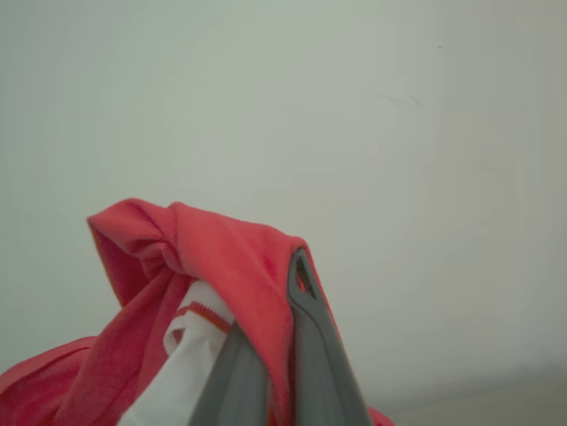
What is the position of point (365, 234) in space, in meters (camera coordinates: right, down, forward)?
(0.133, 0.034, 0.468)

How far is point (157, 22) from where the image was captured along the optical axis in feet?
1.228

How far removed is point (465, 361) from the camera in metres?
0.546

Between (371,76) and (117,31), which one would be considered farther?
(371,76)

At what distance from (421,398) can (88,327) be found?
601 millimetres

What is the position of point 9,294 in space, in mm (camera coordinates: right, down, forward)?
(-354, 104, 356)

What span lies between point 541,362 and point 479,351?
218 mm

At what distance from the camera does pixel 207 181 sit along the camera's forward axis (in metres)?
0.405

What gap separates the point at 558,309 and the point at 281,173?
0.706 meters

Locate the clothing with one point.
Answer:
[196, 254]

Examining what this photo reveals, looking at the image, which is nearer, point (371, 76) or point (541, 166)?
point (371, 76)

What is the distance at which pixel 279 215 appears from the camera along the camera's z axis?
1.420ft

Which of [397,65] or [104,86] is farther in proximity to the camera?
[397,65]

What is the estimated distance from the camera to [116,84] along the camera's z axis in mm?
369

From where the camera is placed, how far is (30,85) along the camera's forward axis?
347 millimetres

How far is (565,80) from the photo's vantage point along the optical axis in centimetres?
53.3

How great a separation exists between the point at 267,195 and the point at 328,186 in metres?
0.095

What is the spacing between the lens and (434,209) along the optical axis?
0.493 meters
